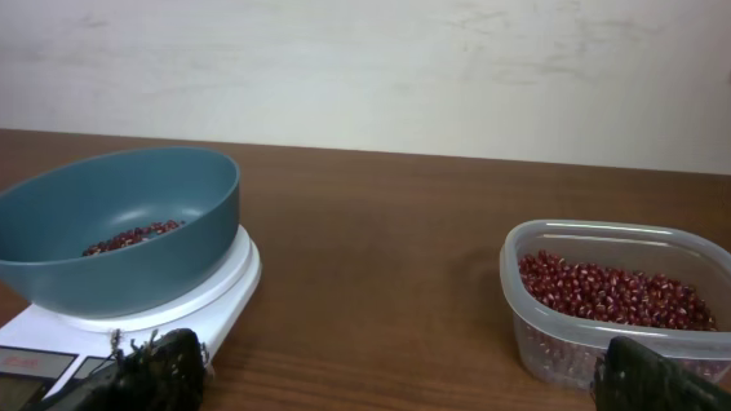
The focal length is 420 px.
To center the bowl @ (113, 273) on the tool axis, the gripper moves 174 millimetres to the left and 70 millimetres down.
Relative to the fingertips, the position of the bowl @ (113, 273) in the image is higher.
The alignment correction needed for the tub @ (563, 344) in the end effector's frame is 94 millimetres to the right and 110 millimetres down.
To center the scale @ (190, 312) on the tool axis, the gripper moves 155 millimetres to the left and 126 millimetres down.
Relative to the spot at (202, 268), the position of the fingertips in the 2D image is lower.
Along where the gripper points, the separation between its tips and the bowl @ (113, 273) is 132 millimetres.
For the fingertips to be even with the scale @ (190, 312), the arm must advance 166 millimetres.
